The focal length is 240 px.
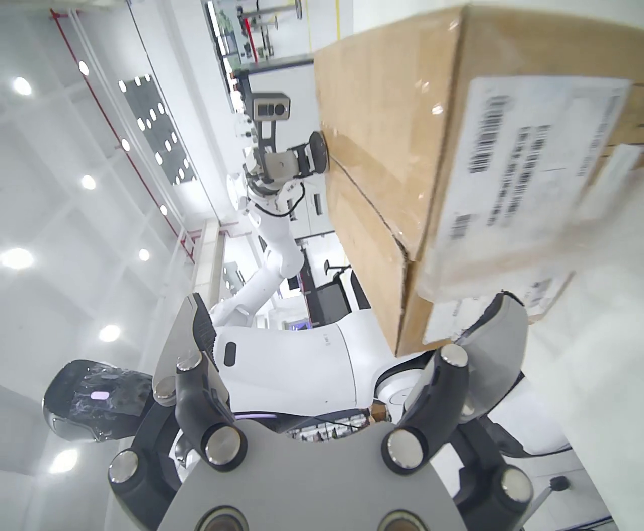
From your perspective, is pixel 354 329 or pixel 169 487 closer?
pixel 169 487

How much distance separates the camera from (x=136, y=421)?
0.522 metres

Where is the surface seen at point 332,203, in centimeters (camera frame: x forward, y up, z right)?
(38.8, 10.3, 2.3)

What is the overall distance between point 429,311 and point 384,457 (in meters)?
0.156

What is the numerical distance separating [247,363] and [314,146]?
45.5cm

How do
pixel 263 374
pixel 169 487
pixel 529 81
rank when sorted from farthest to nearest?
1. pixel 263 374
2. pixel 529 81
3. pixel 169 487

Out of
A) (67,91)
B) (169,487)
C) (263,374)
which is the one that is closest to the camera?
(169,487)

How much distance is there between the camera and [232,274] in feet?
21.174

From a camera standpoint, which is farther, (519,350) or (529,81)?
(529,81)

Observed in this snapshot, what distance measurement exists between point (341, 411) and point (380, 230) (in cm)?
51.7

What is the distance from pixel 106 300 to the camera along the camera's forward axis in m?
3.740

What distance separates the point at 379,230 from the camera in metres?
0.206

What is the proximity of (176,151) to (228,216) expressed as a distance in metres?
1.860

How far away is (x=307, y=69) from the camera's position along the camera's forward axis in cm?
80.3

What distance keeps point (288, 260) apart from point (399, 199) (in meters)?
0.594

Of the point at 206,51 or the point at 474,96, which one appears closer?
the point at 474,96

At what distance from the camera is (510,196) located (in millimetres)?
128

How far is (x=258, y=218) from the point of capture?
22.73 inches

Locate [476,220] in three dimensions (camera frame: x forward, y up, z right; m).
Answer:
(0.135, 0.028, 0.091)

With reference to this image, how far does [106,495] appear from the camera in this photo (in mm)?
3062

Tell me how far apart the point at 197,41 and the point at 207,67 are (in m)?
0.421

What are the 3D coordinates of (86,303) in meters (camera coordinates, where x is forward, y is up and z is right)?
(3.385, -0.494, -3.391)

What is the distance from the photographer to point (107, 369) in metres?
0.560
